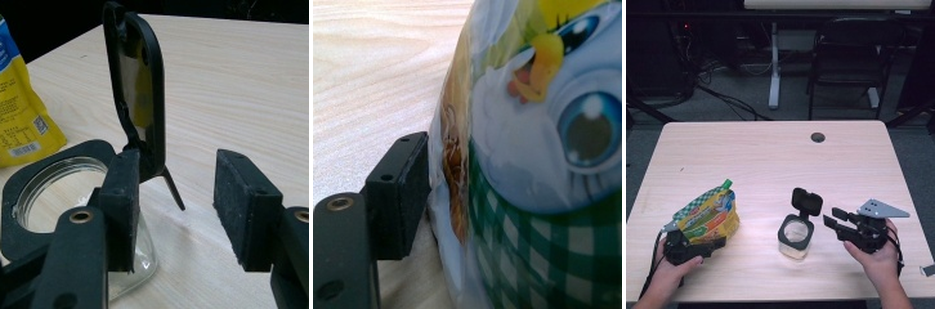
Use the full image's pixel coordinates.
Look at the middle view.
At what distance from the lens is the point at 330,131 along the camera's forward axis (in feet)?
0.384

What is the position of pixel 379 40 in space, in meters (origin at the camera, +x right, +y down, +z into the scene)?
(-0.049, -0.063, 0.157)

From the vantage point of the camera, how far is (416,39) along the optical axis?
168 millimetres

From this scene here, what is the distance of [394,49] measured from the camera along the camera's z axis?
157 mm

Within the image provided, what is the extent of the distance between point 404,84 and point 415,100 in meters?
0.011

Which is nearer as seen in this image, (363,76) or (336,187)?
(336,187)

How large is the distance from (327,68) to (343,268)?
4.41 inches

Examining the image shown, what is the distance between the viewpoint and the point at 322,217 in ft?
0.215

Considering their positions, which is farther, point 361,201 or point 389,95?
point 389,95

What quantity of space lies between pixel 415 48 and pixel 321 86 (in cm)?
5.9

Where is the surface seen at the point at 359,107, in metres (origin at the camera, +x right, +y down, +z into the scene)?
(-0.048, -0.021, 0.128)

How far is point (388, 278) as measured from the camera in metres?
0.094

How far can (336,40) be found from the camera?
14.6 cm

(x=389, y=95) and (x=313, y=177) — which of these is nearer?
(x=313, y=177)

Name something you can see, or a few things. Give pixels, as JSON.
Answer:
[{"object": "pouch", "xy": [595, 160]}]

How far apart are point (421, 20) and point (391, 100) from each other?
75 millimetres

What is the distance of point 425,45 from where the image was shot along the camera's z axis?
167 mm

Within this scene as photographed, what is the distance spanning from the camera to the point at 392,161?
0.080 metres
